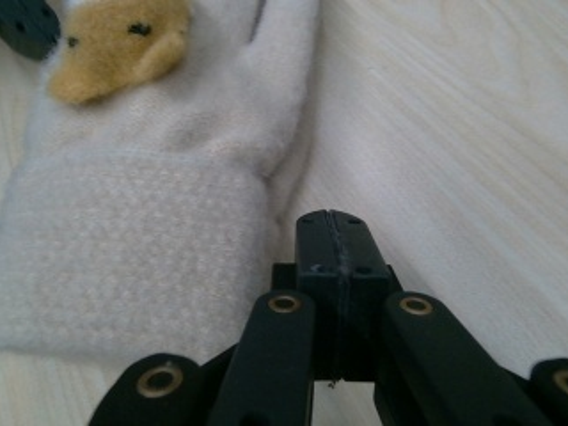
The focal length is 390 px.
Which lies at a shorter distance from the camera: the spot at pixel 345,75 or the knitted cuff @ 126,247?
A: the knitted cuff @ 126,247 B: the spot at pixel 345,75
A: the knitted cuff @ 126,247
